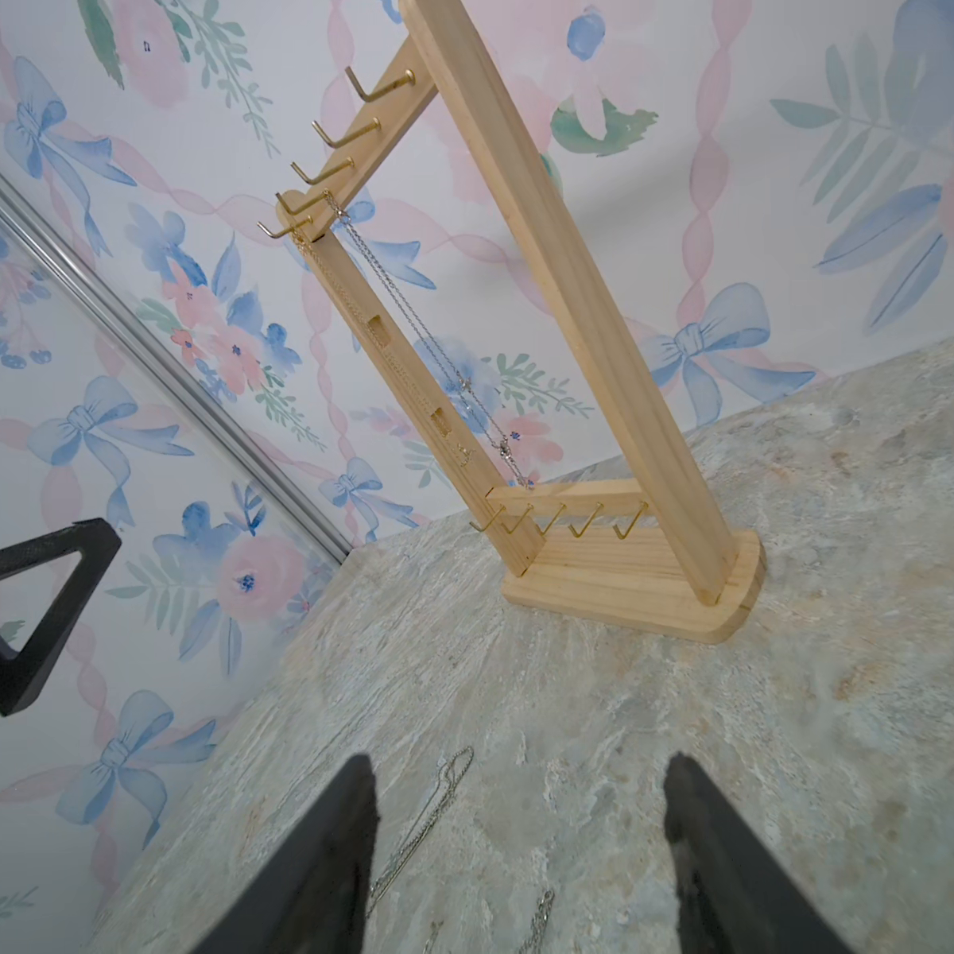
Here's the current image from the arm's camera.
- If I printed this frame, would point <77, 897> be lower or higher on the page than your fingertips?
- lower
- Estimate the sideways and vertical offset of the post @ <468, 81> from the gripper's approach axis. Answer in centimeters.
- 3 centimeters to the left, 13 centimeters up
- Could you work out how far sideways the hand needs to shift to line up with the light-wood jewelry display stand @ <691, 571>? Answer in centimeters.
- 11 centimeters to the right
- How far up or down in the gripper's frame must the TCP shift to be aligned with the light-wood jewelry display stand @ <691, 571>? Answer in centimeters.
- 12 centimeters down
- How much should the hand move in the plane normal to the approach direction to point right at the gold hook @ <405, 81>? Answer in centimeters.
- 6 centimeters to the left, 13 centimeters up
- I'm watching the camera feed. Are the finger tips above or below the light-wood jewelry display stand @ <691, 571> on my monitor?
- below
